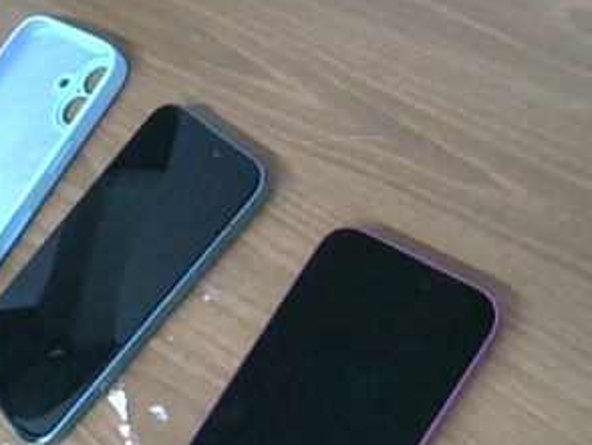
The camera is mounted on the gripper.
**i need the depth for the point at (45, 43)
I need it in inches. Round it.**
Roughly 15 in.

**i need the depth for the point at (562, 357)
I need it in inches. Round it.**
Roughly 10 in.

**i need the depth for the point at (111, 190)
I need it in inches. Round it.**
Roughly 13 in.

